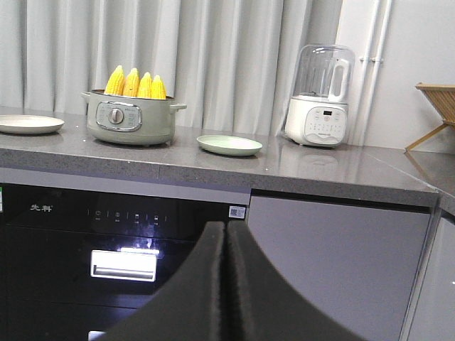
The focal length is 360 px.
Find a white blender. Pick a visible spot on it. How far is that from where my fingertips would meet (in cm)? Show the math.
Where the fingertips would meet: at (227, 248), depth: about 12.0 cm
White blender: at (320, 96), depth: about 131.5 cm
Ahead = object depth - fingertip depth = 131.5 - 12.0 = 119.5 cm
Right of the fingertips: about 34.1 cm
Down from the fingertips: about -26.4 cm
Total distance = sqrt(ahead^2 + right^2 + down^2) = sqrt(119.5^2 + 34.1^2 + (-26.4)^2) = 127.0 cm
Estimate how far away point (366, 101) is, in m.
1.440
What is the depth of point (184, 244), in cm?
90.5
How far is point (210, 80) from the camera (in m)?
1.427
